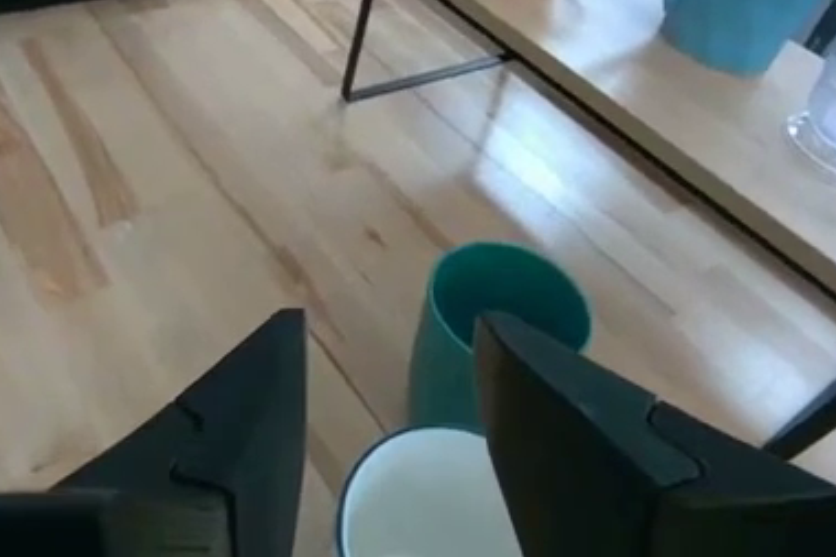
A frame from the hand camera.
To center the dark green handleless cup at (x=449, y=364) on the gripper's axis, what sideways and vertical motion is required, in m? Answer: right 0.038 m / down 0.122 m
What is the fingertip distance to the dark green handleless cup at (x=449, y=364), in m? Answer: 0.225 m
